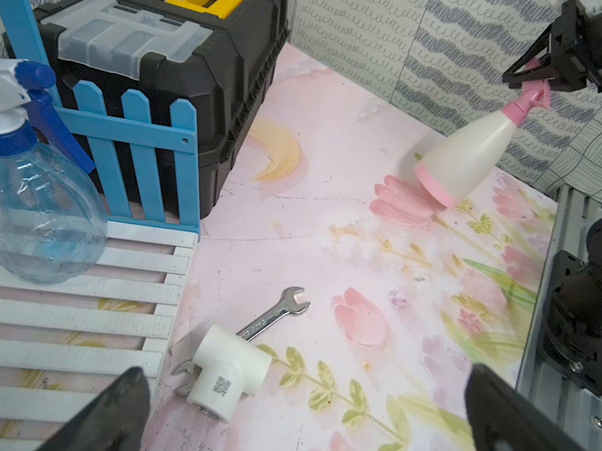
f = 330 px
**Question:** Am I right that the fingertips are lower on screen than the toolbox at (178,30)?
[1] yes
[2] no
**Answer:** 1

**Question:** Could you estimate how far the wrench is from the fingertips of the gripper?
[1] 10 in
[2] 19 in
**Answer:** 1

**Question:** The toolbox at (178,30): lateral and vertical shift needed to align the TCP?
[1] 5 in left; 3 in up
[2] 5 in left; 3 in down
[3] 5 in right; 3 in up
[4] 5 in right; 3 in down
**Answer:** 1

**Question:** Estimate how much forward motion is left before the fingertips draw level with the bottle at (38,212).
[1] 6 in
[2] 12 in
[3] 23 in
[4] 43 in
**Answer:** 1

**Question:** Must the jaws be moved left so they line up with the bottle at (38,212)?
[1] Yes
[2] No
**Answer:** 1

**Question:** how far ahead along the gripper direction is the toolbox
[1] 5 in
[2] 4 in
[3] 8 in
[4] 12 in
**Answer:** 4

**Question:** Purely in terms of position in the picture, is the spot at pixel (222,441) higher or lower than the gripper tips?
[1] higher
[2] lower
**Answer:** 2

